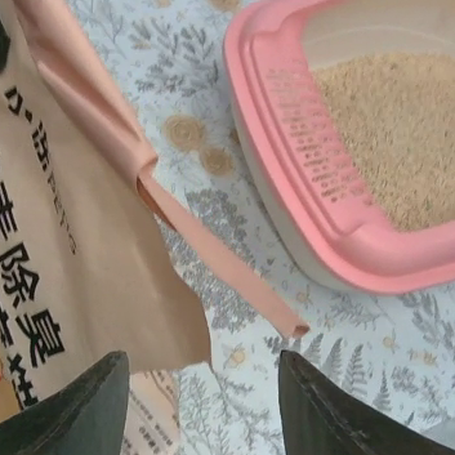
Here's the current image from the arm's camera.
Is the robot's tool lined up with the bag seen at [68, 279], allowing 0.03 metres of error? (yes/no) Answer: No
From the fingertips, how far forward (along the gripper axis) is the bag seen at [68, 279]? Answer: 1.9 inches
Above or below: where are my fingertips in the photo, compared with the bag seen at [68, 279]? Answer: Below
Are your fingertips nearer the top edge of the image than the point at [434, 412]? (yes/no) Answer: Yes
